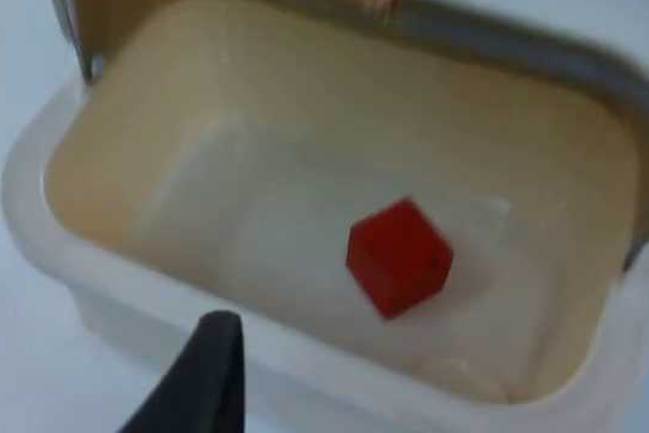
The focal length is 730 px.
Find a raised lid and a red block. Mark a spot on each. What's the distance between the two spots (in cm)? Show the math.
Raised lid: pixel (374, 10), depth ≈ 31.7 cm
Red block: pixel (399, 254), depth ≈ 47.1 cm
Difference across the image ≈ 12.9 cm
Depth difference = 47.1 − 31.7 = 15.4 cm
Straight-line distance = √(difference across the image² + depth difference²) = √(12.9² + 15.4²) = 20.1 cm
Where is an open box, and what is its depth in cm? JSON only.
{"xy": [109, 265], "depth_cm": 38.3}
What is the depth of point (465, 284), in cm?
51.7
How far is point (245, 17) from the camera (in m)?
0.528
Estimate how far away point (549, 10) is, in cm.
32.7
